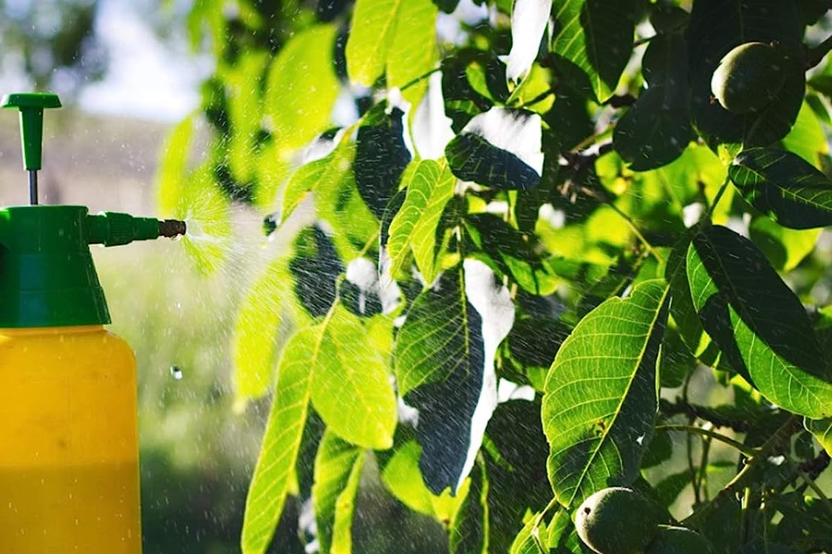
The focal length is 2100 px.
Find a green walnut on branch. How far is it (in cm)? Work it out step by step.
Position in the image: (619, 522)
Opposite edges: (574, 523), (669, 521)
Size in the image = √((669 - 574)² + (523 - 521)²) = 95 px
Actual size ≈ 4.5 cm
Distance = focal length · actual size / size in the image = 2100 · 4.5 / 95 = 99.5 cm
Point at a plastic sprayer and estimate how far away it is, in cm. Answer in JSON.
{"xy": [49, 408], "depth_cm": 119.0}
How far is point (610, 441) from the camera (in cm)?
100.0
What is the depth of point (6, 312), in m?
1.20
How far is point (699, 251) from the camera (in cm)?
101.7
